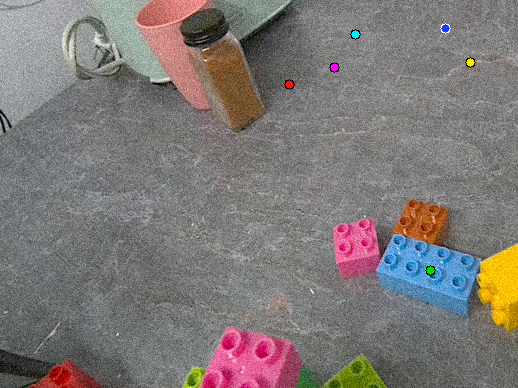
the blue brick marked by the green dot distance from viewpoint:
11.8in.
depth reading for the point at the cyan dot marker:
22.0in.
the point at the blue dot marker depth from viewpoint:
20.0in.
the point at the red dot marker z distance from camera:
21.1in.
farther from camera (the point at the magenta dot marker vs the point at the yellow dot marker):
The point at the magenta dot marker.
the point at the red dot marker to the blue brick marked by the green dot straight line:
11.7in.
